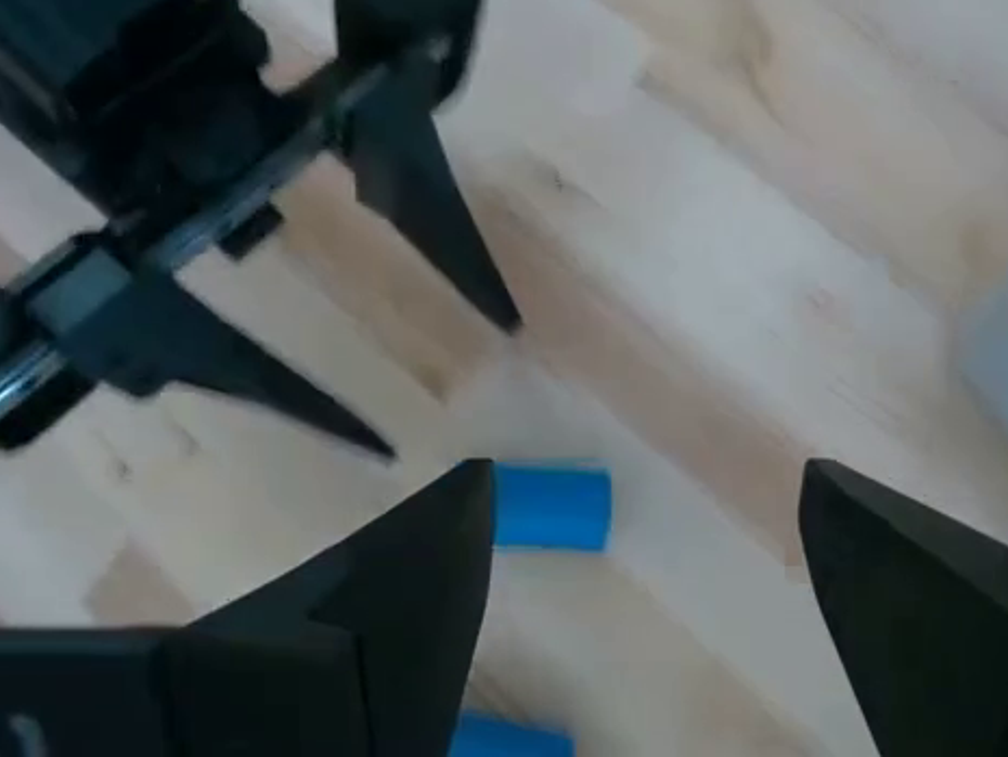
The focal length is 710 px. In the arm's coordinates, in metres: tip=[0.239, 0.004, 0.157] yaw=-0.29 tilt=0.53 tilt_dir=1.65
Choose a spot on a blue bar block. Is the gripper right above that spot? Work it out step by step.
Blue bar block: pixel (549, 497)
Going straight down, the gripper lands at: (704, 482)
Error right in the image ≈ -0.055 m
Error up in the image ≈ -0.005 m
Image right, in the arm's axes = (cos(yaw), sin(yaw)) = (cos(-0.29), sin(-0.29)) = (0.958, -0.286)
Image up, in the arm's axes = (-sin(yaw), cos(yaw)) = (0.286, 0.958)
Move = error right * image right + error up * image up = -0.055 * (0.958, -0.286) + (-0.005) * (0.286, 0.958) = (-0.054, 0.011) m
New position = tip + move = (0.239, 0.004) + (-0.054, 0.011) = (0.185, 0.015) m
Length of the move = sqrt((-0.054)^2 + 0.011^2) = 0.055 m
Lined up (within 0.02 m)? 0.055 >= 0.02, so no
